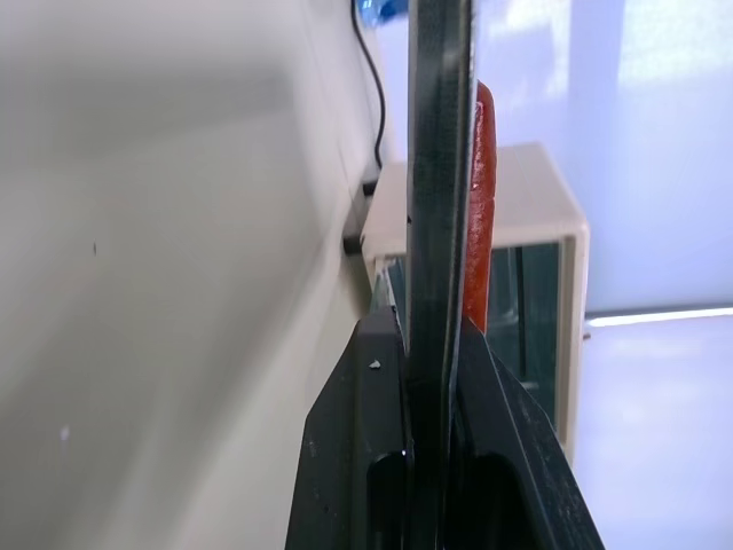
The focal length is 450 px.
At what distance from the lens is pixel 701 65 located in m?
0.848

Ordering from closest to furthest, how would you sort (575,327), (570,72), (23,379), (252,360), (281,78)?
(23,379) → (252,360) → (281,78) → (575,327) → (570,72)

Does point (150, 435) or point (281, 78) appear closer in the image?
point (150, 435)

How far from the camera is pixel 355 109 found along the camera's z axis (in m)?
0.479

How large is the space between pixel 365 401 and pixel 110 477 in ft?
0.323

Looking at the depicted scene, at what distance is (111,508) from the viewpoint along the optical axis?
12.2 centimetres

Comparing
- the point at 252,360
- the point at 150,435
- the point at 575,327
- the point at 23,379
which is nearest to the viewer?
the point at 23,379

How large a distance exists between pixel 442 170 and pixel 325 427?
0.129 ft

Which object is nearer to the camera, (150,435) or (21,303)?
(21,303)

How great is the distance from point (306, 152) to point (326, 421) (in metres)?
0.276

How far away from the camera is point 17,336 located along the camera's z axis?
0.102 meters

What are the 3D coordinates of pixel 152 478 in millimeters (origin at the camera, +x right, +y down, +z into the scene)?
(-66, 62, 137)

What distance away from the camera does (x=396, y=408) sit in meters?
0.064

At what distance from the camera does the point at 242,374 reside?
0.196 m

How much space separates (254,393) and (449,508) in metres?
0.155

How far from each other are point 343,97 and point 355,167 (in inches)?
2.71

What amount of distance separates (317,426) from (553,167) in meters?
0.418

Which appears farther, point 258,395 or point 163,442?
point 258,395

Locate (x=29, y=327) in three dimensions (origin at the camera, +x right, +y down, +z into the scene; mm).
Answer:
(-80, 12, 105)

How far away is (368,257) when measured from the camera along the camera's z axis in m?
0.362

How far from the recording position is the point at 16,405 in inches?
3.96

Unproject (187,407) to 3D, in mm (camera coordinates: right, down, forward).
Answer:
(-63, 46, 157)

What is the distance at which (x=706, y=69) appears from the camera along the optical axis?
0.850m
